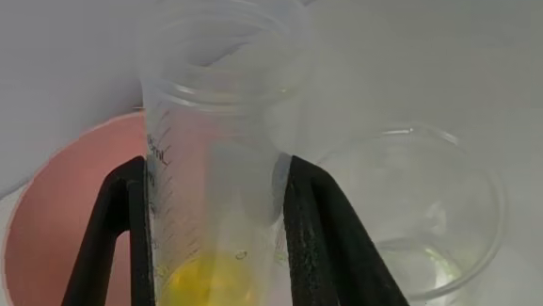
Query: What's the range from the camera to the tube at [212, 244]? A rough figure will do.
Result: approx. 12 centimeters
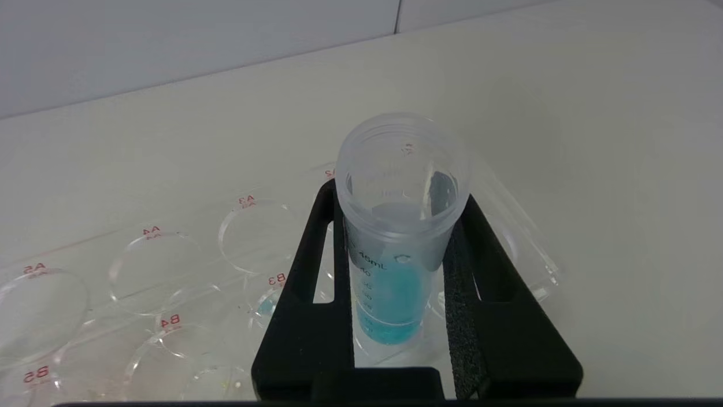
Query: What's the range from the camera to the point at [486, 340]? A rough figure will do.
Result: approx. 7 centimeters
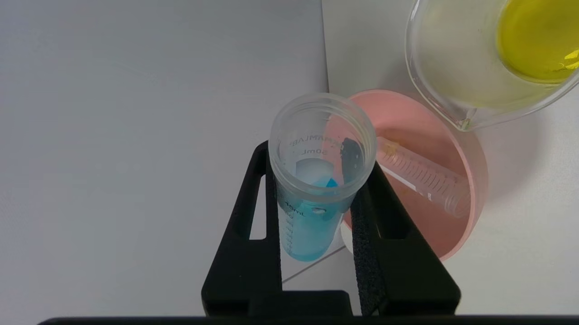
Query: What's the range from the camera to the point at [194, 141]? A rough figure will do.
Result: approx. 29 centimeters
